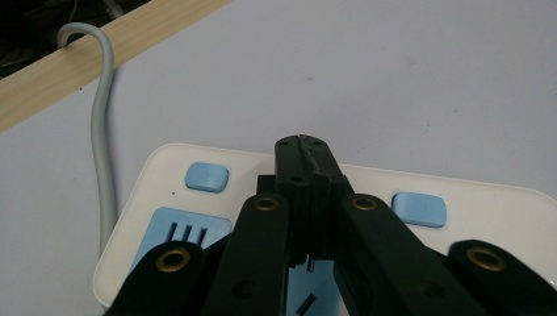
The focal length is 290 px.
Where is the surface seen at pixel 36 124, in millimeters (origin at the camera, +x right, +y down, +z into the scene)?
(-163, -23, 189)

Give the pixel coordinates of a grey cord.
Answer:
(100, 131)

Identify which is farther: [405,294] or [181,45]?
[181,45]

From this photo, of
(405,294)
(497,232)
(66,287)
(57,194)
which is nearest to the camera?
(405,294)

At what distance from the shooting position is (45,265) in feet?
0.46

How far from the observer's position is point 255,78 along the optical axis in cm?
18.8

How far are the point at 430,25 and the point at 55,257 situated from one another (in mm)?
263

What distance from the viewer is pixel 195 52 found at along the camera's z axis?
8.19 inches

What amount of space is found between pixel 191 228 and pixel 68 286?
0.07 metres

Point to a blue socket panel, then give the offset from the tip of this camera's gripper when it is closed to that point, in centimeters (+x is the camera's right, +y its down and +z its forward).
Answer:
(191, 232), offset (-4.4, 2.7, -0.2)

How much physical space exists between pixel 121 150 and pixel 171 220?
0.08 meters

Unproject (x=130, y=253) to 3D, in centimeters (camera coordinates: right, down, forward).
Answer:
(-5.7, 3.7, 10.9)

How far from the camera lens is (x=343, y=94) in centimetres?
17.4

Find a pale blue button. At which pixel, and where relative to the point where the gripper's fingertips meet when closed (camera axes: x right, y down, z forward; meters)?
(208, 175), offset (-0.039, 0.005, 0.008)

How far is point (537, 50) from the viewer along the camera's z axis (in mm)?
173

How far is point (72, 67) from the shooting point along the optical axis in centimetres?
24.7

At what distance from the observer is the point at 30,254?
0.472 feet

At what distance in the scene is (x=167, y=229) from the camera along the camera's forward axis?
4.41 inches

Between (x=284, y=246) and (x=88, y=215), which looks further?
(x=88, y=215)

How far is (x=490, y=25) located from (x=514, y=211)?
5.86 inches
